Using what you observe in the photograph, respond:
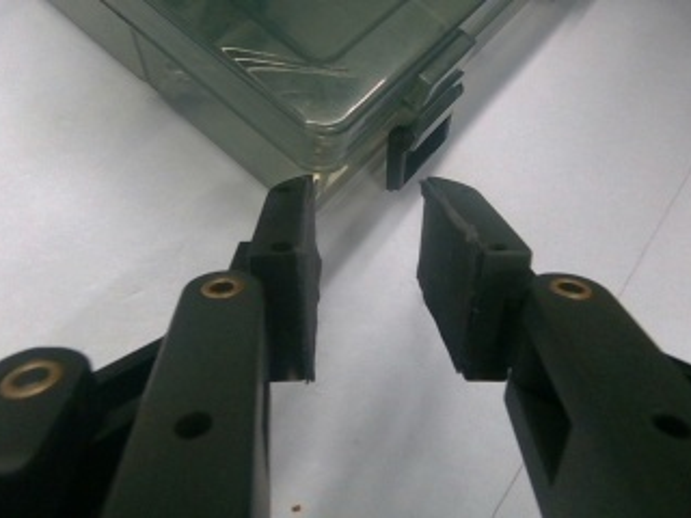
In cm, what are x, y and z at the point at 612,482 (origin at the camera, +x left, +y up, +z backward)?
(-2.8, -2.4, -5.0)

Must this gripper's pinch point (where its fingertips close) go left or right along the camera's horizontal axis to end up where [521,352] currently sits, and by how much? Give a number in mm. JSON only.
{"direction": "right", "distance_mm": 26}

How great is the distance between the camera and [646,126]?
174mm

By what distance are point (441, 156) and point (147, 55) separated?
0.093 metres

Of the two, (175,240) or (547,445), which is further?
(175,240)

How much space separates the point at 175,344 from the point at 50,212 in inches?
3.47

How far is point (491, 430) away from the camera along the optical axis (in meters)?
0.126

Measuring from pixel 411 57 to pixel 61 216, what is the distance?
10.1 centimetres

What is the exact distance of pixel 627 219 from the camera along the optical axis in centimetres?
15.8

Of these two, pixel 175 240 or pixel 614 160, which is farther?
pixel 614 160

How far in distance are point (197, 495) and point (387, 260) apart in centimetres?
10.0

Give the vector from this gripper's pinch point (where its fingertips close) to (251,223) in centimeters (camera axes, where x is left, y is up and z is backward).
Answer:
(3.0, 0.6, -2.7)

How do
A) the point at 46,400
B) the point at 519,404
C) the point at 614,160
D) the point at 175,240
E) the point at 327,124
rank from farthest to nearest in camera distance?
the point at 614,160 → the point at 175,240 → the point at 327,124 → the point at 519,404 → the point at 46,400

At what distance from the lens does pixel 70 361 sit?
0.061 meters

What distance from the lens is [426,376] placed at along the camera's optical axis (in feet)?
0.420

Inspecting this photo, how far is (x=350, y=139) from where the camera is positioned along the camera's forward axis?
0.105 metres

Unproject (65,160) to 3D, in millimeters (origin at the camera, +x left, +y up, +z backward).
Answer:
(80, 28, -132)

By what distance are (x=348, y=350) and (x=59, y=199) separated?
0.090 metres

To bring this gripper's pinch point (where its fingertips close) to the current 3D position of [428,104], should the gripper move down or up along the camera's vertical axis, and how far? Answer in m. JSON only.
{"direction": "up", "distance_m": 0.034}

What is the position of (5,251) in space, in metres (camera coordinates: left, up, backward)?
(0.089, 0.002, -0.121)

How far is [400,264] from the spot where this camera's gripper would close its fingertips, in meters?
0.034

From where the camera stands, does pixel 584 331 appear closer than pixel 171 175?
Yes

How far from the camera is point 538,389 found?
0.242ft

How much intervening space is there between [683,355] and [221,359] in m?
0.146

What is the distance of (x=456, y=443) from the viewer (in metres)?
0.123

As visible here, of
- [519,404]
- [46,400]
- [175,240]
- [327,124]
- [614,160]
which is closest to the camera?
[46,400]

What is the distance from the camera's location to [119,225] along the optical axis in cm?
12.8
